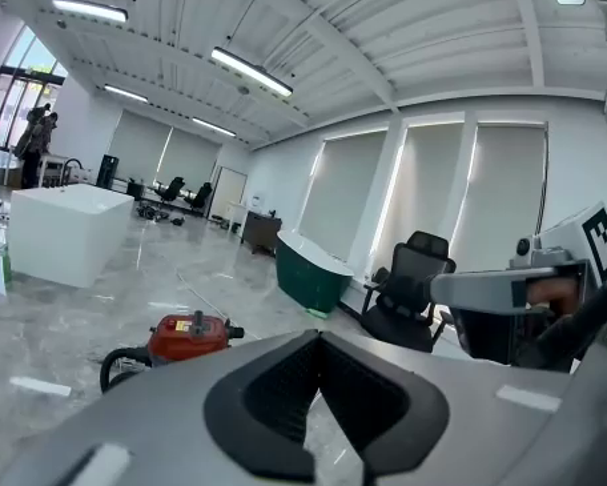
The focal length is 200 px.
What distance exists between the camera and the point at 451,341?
140.6cm

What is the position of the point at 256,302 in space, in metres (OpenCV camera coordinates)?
(-0.484, 0.613, 1.993)

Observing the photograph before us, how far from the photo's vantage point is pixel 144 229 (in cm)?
297.8

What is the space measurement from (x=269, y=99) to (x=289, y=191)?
1.921 metres

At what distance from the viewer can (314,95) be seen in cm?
290.4

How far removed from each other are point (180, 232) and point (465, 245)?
14.916 feet

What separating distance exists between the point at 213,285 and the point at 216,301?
347 millimetres

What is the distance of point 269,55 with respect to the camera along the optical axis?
6.341 ft

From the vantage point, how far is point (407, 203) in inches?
87.83

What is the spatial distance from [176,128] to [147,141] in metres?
0.923

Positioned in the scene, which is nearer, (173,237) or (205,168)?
(173,237)

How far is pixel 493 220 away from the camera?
56.62 inches

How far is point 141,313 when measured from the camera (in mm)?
1181

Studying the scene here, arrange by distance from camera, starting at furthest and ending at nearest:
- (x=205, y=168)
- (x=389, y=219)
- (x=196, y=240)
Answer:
1. (x=205, y=168)
2. (x=196, y=240)
3. (x=389, y=219)

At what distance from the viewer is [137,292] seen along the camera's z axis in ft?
4.540

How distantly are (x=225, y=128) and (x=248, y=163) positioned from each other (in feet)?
5.059

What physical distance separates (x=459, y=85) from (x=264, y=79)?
242.0 centimetres

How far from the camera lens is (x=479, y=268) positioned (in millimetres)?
1498

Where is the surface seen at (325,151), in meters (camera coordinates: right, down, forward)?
(0.419, -1.809, 3.694)

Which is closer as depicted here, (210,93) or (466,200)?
(466,200)

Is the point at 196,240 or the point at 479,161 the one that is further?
the point at 196,240

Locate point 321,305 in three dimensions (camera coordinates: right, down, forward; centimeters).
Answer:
(19.7, 70.7, 219.8)

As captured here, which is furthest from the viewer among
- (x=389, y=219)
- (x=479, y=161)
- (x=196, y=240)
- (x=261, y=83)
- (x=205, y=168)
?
(x=205, y=168)
